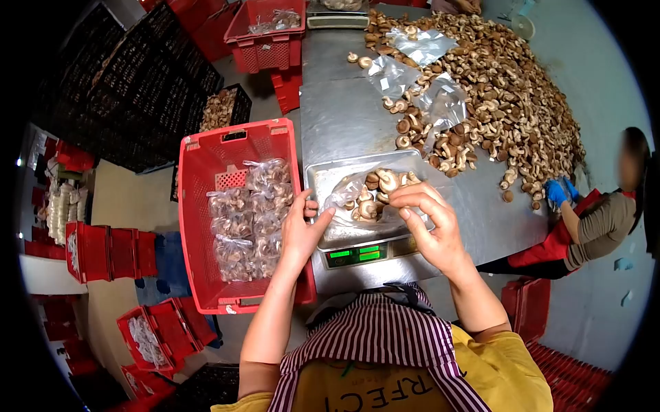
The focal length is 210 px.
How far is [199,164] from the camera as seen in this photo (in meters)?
0.677

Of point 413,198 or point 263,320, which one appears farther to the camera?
point 263,320

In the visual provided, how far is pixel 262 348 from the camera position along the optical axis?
0.307m

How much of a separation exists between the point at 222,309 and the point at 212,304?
72mm

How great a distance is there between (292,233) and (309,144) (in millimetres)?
448

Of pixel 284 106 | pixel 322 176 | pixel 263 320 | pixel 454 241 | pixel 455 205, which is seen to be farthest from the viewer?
pixel 284 106

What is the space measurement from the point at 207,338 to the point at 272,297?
1351 millimetres

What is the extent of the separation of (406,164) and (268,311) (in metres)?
0.461

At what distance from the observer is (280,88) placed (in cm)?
133.8

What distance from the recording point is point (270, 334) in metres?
0.318

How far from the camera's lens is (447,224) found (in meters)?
0.243

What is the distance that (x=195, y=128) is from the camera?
139.7cm

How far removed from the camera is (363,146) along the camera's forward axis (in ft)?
2.339

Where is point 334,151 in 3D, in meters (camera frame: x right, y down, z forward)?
(-0.013, -0.189, 0.715)

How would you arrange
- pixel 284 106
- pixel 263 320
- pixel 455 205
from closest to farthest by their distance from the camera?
pixel 263 320
pixel 455 205
pixel 284 106

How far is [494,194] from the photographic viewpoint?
26.05 inches

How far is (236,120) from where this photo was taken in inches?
58.37

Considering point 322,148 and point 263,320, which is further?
point 322,148

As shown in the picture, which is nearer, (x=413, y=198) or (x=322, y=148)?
(x=413, y=198)

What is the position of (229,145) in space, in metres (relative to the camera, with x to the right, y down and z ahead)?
(-0.400, -0.222, 0.684)

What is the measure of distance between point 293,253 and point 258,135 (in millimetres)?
551

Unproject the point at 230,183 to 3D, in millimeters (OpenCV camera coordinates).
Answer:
(-510, -106, 909)

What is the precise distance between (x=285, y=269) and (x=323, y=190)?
0.283 m
